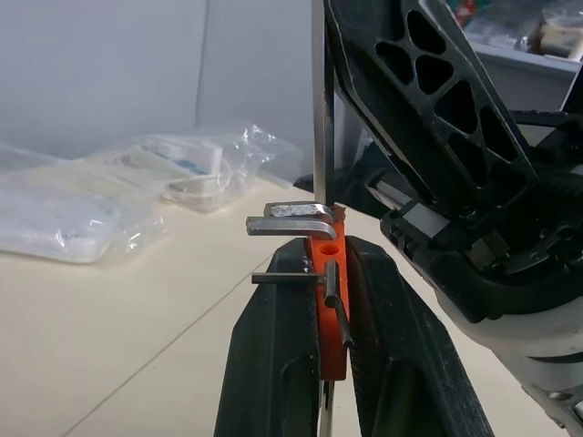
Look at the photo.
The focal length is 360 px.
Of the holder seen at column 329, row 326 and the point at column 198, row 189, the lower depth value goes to the holder seen at column 329, row 326.
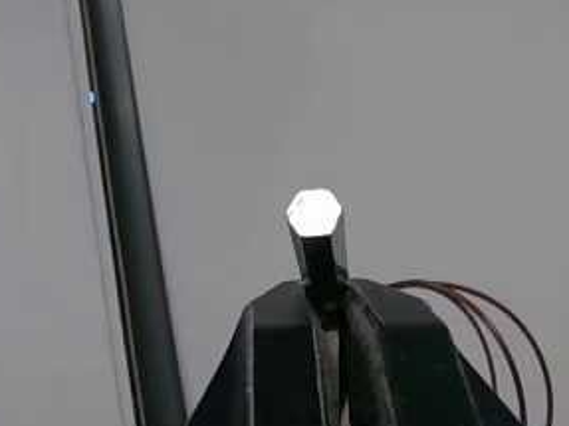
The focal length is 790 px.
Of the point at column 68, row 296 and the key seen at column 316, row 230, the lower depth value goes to the key seen at column 316, row 230.
